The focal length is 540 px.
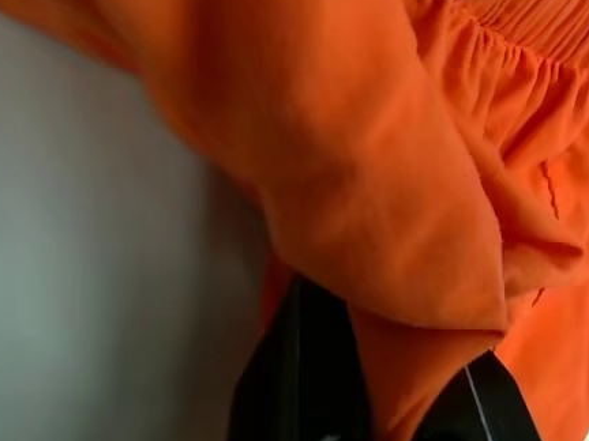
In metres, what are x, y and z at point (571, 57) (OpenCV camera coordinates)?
(0.062, -0.036, 0.115)

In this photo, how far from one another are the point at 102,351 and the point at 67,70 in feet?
0.138

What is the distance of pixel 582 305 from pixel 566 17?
0.070 metres

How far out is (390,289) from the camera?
60mm

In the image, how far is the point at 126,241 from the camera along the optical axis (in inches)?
3.29

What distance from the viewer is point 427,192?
60 mm

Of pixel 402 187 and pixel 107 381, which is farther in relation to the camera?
pixel 107 381

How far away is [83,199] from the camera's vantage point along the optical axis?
0.265 feet

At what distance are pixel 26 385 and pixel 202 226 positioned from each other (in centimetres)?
3.4

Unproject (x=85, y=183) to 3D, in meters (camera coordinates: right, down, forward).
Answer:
(-0.031, -0.006, 0.081)

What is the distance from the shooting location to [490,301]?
61 millimetres

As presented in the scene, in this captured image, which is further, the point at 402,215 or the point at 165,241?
the point at 165,241

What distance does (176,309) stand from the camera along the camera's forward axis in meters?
0.087

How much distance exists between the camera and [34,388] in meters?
0.076

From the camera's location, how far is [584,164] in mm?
124

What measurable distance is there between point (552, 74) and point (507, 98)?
0.058 feet

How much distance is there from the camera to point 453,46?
0.307 feet

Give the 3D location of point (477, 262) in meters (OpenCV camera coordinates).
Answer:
(0.021, 0.005, 0.061)

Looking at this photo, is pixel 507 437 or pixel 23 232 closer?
pixel 507 437

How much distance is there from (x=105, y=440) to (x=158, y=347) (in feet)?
0.050

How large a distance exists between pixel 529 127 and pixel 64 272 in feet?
0.302
